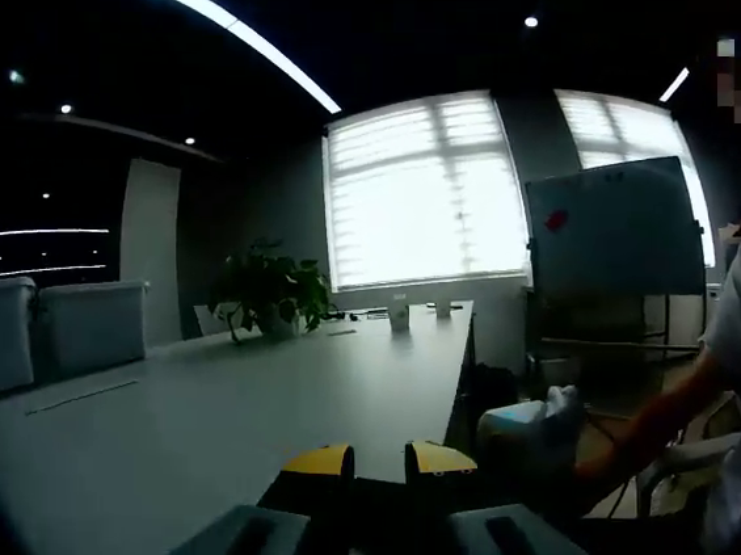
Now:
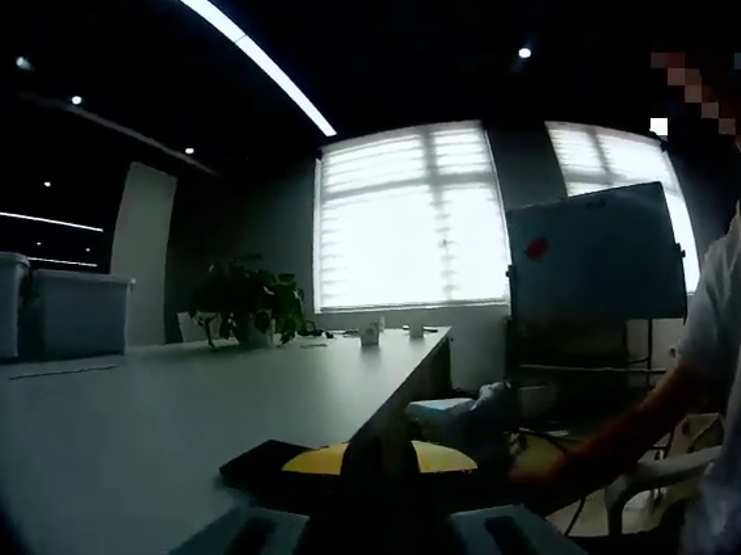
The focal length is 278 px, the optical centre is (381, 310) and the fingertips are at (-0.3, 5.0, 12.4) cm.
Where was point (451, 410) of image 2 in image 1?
[533, 421]
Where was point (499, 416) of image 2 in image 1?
[573, 421]
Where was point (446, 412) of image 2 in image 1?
[529, 424]
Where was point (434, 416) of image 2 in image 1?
[519, 428]
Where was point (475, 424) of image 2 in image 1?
[555, 431]
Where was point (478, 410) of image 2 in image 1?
[557, 417]
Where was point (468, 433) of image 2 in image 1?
[548, 438]
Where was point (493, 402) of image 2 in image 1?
[568, 408]
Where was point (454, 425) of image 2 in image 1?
[536, 434]
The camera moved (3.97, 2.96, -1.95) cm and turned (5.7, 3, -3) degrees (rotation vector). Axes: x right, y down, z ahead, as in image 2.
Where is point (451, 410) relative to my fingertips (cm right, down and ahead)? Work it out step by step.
Same point in image 1: (533, 421)
Lens distortion: too large to triangulate
Depth ≈ 17.1 cm
Right of the camera ≈ 4.6 cm
Down from the camera ≈ 6.6 cm
Offset = (right, down, depth) - fingertips = (4.6, 6.6, 17.1) - (-0.3, 5.0, 12.4) = (4.9, 1.6, 4.7) cm
If I closed now, would that point be between the fingertips? no
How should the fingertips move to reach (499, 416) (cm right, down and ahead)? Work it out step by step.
Same point in image 1: (573, 421)
Lens distortion: too large to triangulate
Depth ≈ 16.2 cm
Right of the camera ≈ 7.8 cm
Down from the camera ≈ 7.0 cm
Offset = (right, down, depth) - fingertips = (7.8, 7.0, 16.2) - (-0.3, 5.0, 12.4) = (8.1, 2.0, 3.8) cm
If I closed now, would that point be between the fingertips? no
